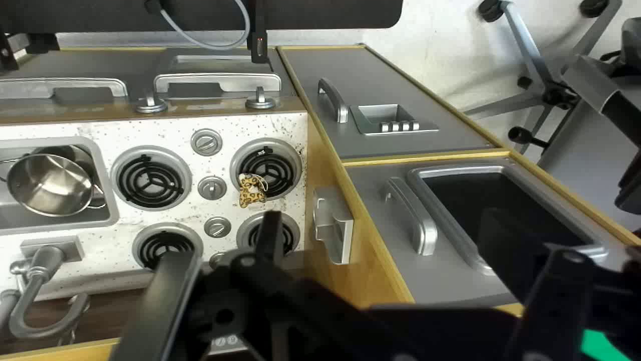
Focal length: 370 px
the white stovetop at <296, 121> distance to camera:
25.8 inches
pixel <493, 55> distance to camera:
49.4 inches
pixel <178, 184> distance to camera:
26.1 inches
pixel <502, 231> distance to camera:
5.7 inches
pixel <159, 343> distance to camera:
3.2 inches
pixel <279, 203> distance to camera:
29.2 inches
pixel <47, 227> distance to camera:
25.2 inches
